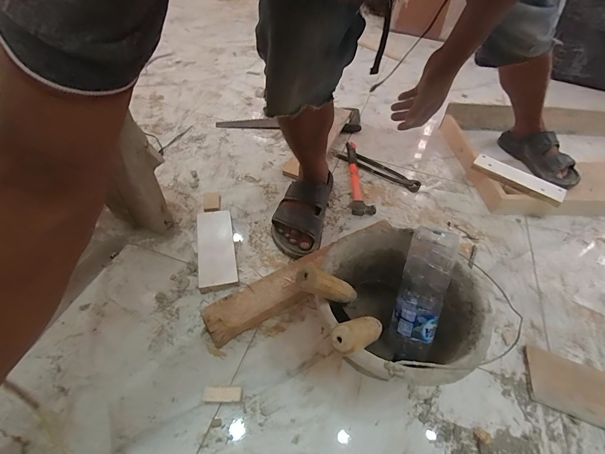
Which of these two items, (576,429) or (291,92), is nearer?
(291,92)

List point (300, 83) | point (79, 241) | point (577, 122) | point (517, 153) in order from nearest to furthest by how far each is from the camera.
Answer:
point (79, 241)
point (300, 83)
point (517, 153)
point (577, 122)

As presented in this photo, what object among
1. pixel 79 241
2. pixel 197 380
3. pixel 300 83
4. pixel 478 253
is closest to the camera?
pixel 79 241

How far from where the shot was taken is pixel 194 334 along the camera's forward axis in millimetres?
523

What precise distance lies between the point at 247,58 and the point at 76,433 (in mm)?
1273

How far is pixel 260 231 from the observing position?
680mm

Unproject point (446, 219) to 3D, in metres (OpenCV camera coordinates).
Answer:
(0.350, -0.019, 0.735)

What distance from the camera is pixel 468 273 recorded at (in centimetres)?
45.2

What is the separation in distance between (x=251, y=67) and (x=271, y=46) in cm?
99.6

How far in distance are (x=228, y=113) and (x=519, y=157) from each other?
2.939 ft

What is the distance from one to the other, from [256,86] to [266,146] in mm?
408

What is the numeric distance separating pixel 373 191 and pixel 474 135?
438mm

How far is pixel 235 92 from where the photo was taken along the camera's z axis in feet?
3.525

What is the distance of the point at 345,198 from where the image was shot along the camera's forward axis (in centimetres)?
76.2

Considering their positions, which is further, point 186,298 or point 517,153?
point 517,153

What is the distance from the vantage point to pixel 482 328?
397 mm

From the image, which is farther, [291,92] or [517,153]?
[517,153]

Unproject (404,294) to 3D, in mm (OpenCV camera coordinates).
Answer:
(154, 103, 459)

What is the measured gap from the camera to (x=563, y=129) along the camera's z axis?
1056 millimetres

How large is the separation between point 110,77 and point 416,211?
26.73 inches

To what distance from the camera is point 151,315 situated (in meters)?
0.540

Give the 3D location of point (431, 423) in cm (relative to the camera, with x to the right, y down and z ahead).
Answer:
(19.3, 29.5, 45.2)

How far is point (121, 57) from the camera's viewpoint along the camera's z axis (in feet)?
0.632
